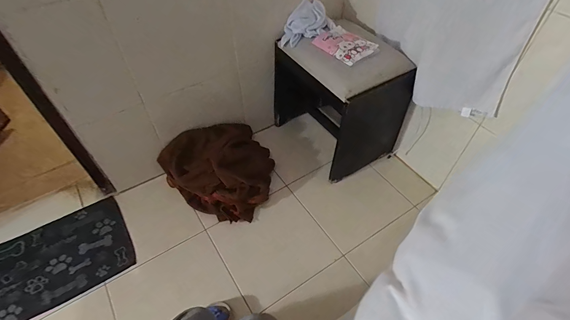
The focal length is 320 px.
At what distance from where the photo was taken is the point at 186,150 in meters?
1.324

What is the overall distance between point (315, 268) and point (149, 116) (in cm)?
89.7

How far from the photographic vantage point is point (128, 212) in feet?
4.342

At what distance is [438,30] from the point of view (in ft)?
3.315

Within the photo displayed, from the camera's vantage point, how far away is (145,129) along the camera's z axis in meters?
1.340

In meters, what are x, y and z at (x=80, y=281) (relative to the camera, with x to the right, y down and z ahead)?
(-0.730, 0.432, 1.137)

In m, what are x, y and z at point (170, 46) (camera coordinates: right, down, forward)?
(-0.397, -0.394, 1.106)

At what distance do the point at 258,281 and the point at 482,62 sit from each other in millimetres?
1043

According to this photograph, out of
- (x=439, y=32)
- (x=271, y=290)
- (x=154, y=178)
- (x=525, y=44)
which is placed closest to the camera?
(x=525, y=44)

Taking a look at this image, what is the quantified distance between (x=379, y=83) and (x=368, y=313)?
95.1 cm

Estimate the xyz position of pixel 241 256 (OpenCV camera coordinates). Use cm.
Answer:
(-16.5, 36.8, 121.9)

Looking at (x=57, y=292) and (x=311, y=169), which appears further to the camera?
(x=311, y=169)

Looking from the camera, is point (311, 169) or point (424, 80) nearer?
point (424, 80)

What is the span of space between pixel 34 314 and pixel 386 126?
143.9cm

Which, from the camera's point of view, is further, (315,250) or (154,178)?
(154,178)

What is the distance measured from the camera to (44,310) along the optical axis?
3.488 feet

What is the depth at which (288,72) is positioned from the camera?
1.436 metres

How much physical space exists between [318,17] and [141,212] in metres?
1.068

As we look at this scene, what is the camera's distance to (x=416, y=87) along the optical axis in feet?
3.937

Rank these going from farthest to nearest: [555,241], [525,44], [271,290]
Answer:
[271,290], [525,44], [555,241]

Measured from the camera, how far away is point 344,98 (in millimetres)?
1120

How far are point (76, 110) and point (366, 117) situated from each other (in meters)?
1.029

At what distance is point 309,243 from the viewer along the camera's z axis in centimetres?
123.8
